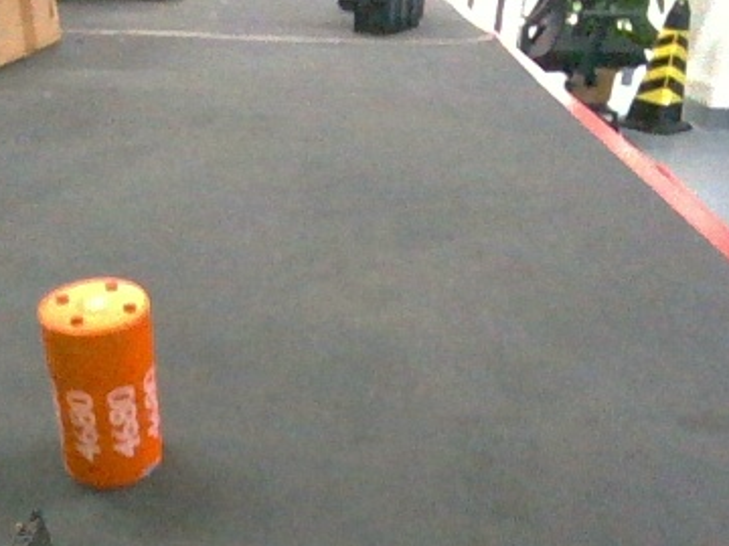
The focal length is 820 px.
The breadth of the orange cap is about 4.2 cm.
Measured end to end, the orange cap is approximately 9.3 cm.
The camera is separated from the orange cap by 32.8 cm.
